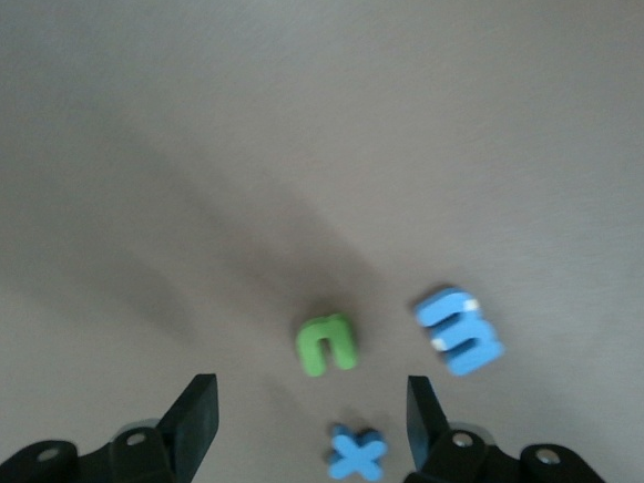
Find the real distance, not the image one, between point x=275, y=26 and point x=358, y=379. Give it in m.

0.153 m

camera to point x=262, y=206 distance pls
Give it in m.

0.181 m

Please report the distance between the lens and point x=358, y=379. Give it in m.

0.195 m

